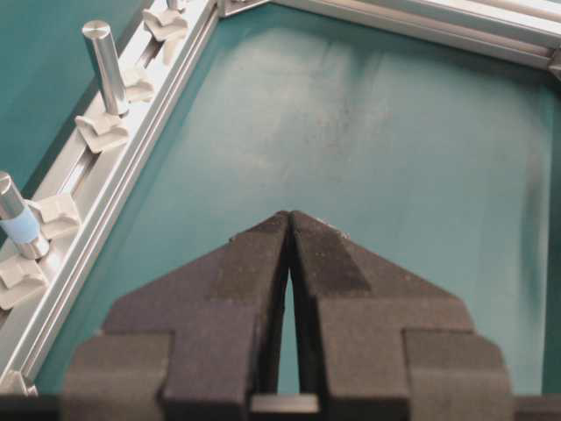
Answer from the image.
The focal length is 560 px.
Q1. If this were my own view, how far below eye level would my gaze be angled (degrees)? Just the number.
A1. 60

